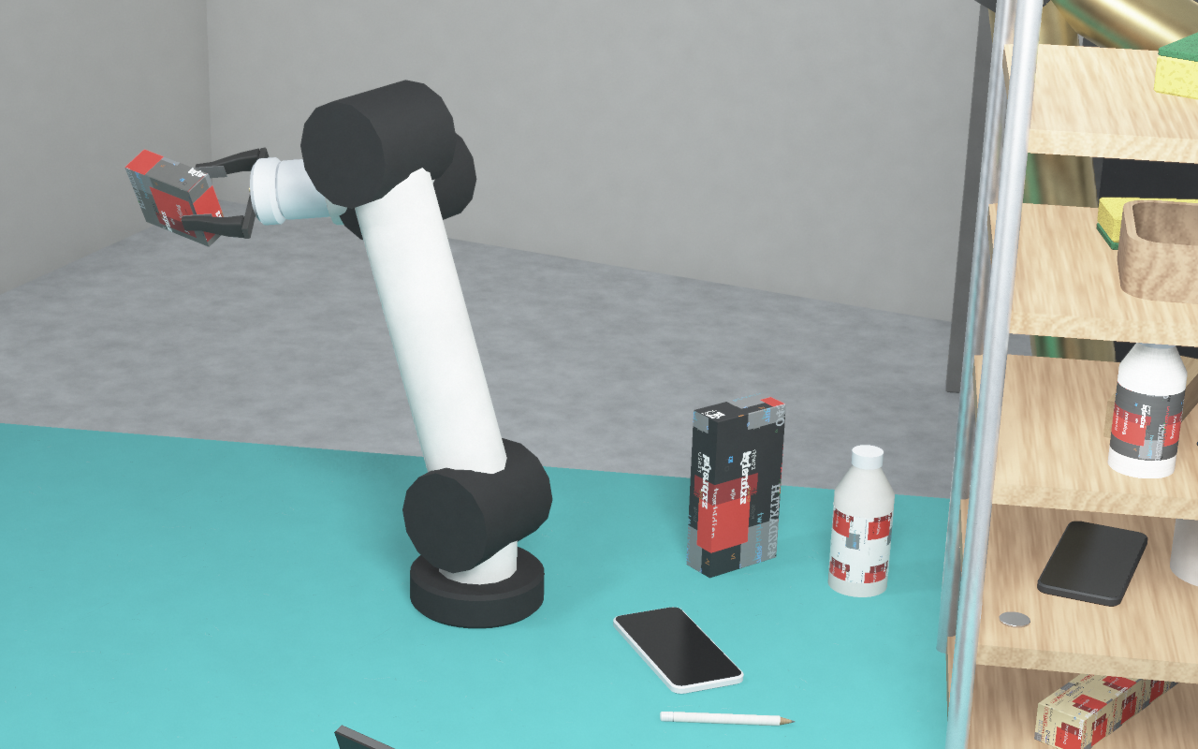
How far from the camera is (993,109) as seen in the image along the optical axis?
6.249ft

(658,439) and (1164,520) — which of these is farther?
(658,439)

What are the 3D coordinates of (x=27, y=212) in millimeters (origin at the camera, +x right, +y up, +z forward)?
(-1247, 352, 4903)

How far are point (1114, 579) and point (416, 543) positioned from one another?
64.9 cm

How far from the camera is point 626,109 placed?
503.8 cm

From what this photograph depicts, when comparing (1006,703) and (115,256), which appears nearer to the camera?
(1006,703)

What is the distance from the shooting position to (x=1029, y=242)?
1834mm

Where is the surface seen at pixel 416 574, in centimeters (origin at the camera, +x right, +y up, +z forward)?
(-17.3, -19.0, 213.2)

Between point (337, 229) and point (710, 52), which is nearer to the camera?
point (710, 52)

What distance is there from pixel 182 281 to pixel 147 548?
9.190 feet

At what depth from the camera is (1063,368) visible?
1.96 meters

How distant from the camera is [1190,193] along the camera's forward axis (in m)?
3.56

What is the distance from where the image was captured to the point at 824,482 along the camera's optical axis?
159.37 inches

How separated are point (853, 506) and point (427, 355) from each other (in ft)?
1.44

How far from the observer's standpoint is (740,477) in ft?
7.23

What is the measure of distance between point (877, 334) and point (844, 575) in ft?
8.66

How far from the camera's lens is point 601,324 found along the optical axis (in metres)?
4.80
